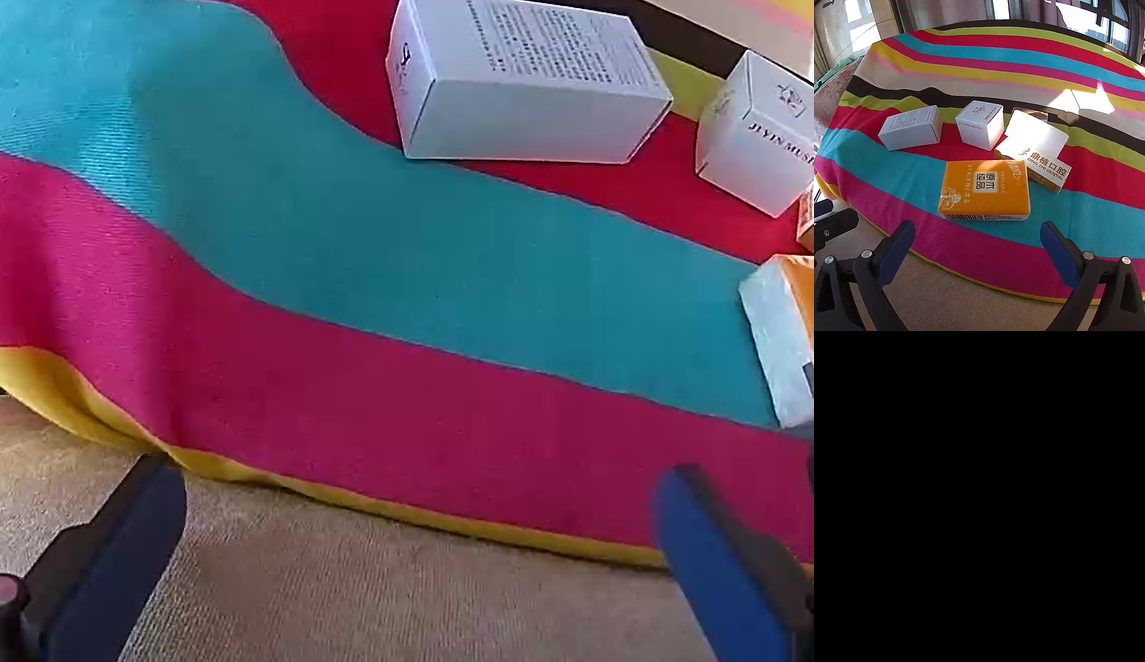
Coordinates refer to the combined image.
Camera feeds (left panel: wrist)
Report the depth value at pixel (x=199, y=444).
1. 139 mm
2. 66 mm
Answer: 1
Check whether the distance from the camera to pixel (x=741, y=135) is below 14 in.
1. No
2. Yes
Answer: 2
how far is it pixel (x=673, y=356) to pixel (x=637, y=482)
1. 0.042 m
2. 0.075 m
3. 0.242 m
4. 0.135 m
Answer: 1
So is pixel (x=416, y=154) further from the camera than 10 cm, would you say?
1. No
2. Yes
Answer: 2
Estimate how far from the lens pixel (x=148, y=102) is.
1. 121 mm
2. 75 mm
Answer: 1
